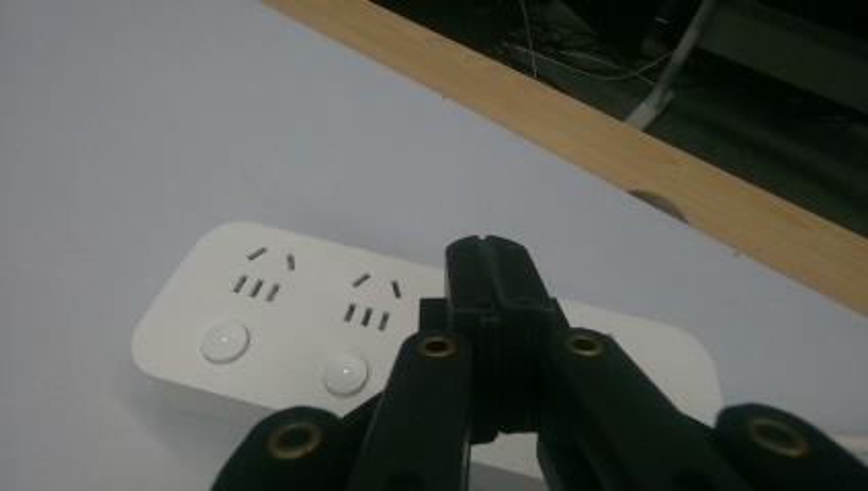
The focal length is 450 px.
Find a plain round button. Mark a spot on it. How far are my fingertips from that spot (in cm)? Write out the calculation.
Where the fingertips would meet: at (468, 271), depth ≈ 11.2 cm
Plain round button: at (228, 336), depth ≈ 14.7 cm
Forward = object depth - fingertip depth = 14.7 - 11.2 = 3.5 cm
Right of the fingertips ≈ -7.7 cm
Down from the fingertips ≈ 2.4 cm
Total distance = √(forward² + right² + down²) = √(3.5² + (-7.7)² + 2.4²) = 8.8 cm
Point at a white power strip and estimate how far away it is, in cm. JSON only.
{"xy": [279, 322], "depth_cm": 15.4}
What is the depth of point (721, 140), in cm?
135.9
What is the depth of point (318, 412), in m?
0.060
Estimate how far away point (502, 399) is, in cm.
7.7
